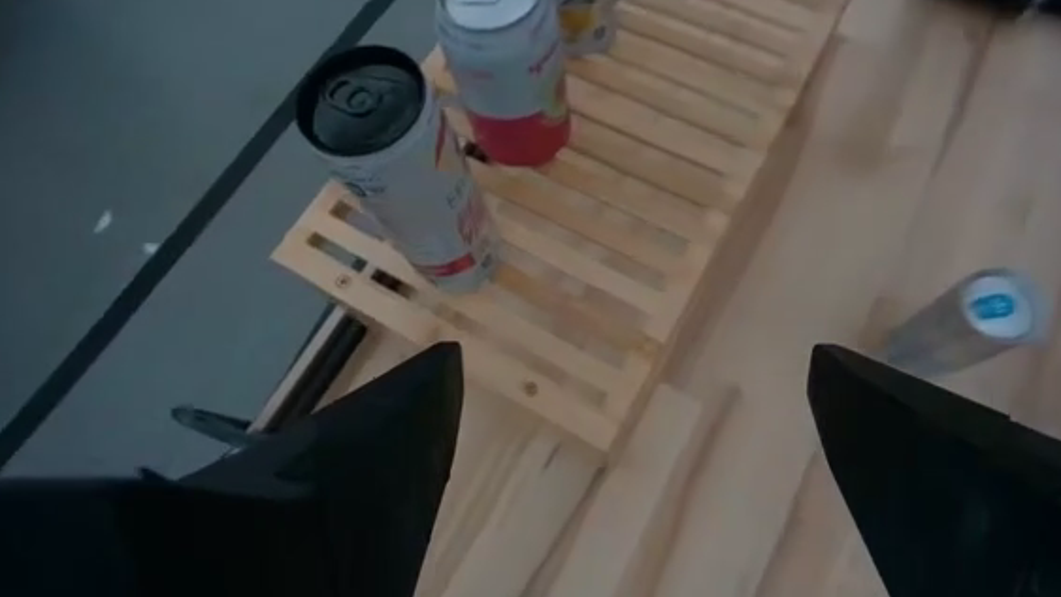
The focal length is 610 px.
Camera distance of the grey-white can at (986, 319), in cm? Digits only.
38.7
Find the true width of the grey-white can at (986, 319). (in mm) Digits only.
53
